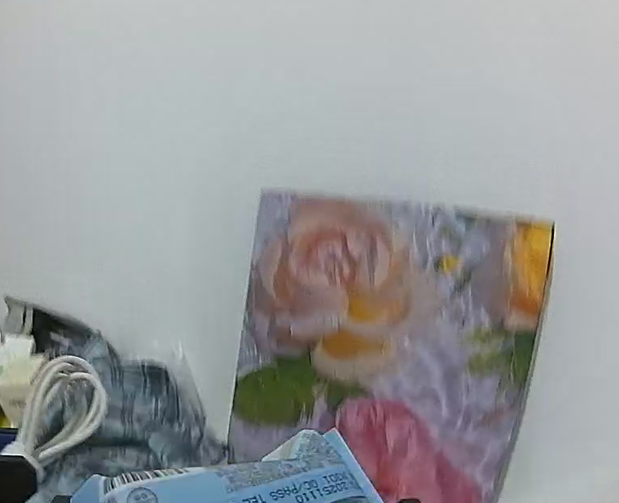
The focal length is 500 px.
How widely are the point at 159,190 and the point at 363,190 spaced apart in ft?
0.870

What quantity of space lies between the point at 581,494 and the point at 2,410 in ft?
2.186

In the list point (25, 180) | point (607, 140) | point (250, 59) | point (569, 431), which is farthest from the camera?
point (25, 180)

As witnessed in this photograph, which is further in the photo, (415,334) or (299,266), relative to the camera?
(299,266)

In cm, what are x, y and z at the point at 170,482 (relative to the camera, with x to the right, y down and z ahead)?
(-2.5, 4.2, 8.1)

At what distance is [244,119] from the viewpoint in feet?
1.752

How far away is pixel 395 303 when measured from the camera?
0.436 m

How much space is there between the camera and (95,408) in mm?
187

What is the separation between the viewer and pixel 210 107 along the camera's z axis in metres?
0.553

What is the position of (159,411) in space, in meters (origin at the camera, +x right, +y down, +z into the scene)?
(-0.171, 0.181, 0.526)

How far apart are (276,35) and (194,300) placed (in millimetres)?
329

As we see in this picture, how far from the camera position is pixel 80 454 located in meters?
0.457

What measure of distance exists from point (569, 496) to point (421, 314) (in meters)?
0.245

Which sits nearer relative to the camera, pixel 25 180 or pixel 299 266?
pixel 299 266

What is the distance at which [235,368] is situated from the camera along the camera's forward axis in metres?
0.571

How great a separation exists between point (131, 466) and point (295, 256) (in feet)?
0.898

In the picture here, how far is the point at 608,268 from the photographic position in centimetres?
38.2

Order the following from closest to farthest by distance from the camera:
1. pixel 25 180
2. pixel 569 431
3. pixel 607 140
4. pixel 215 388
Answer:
1. pixel 607 140
2. pixel 569 431
3. pixel 215 388
4. pixel 25 180

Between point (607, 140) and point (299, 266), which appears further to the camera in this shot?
point (299, 266)

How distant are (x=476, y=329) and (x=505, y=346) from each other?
0.095ft

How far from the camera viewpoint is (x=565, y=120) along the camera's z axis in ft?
1.275

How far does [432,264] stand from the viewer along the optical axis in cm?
42.3

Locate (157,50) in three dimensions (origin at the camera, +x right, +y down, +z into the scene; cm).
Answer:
(-17.9, -26.7, 58.0)
